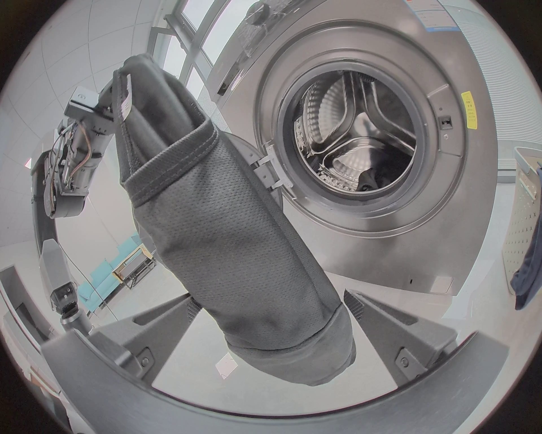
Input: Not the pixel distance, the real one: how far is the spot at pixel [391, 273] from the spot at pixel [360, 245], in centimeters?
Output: 13.5 cm
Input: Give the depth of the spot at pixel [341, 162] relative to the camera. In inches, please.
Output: 21.6 in
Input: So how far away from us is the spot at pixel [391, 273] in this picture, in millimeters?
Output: 330 mm
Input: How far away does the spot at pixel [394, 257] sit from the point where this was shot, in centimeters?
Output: 30.0 cm
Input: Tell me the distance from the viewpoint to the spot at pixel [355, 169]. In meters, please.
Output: 0.515 m
